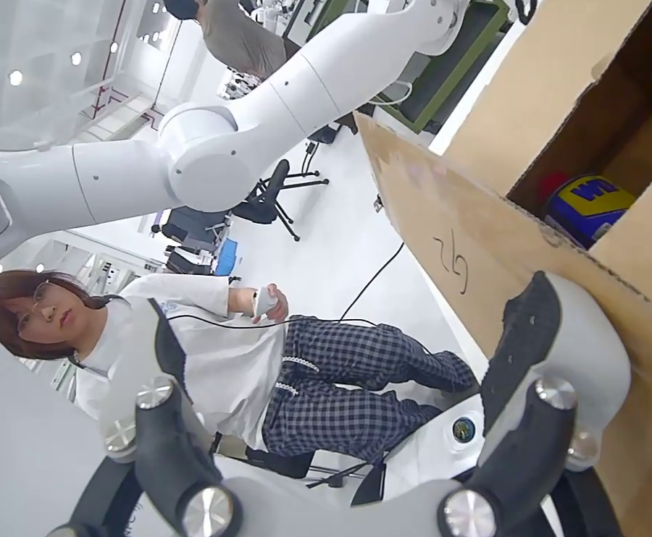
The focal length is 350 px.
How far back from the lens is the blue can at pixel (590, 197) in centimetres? 24.8
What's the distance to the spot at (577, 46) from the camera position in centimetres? 20.4
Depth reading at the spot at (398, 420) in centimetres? 77.4
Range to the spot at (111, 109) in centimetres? 550.3
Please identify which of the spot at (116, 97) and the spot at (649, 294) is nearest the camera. spot at (649, 294)
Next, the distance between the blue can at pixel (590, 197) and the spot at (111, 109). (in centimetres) 677.7
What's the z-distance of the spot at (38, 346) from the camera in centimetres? 76.2
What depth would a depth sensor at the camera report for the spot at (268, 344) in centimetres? 92.8
